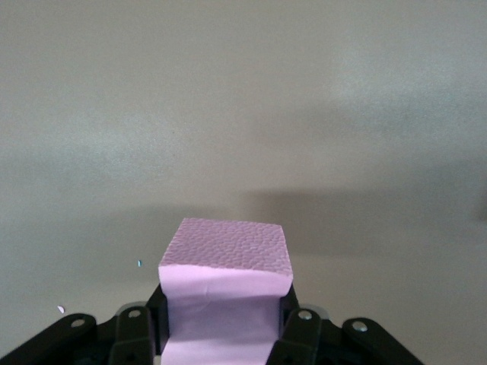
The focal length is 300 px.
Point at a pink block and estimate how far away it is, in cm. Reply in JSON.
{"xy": [225, 271], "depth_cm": 12.8}
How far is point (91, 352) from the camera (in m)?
0.103
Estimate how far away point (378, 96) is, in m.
0.252
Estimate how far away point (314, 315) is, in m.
0.115
